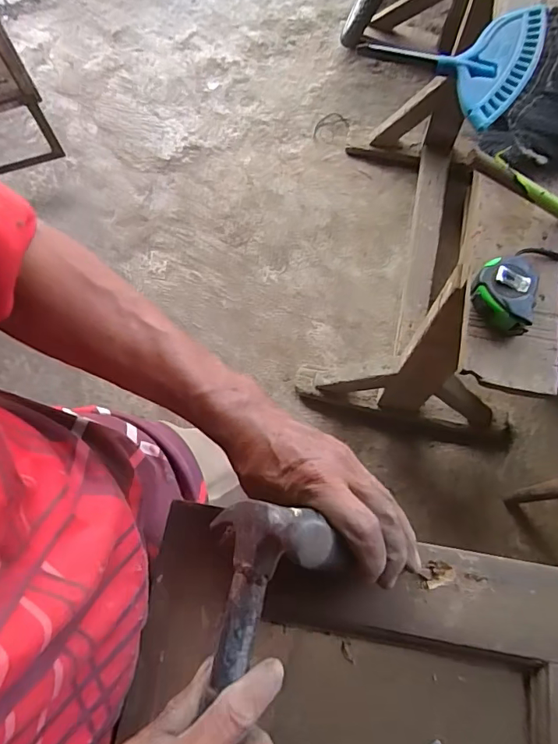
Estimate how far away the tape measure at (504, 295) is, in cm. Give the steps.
Opposite edges: (506, 256), (506, 336)
Actual size ≈ 9.1 cm
Size in the image = 336 - 256 = 80 px
Focal length ≈ 480 px
Depth = focal length · actual size / size in the image = 480 · 9.1 / 80 = 54.6 cm
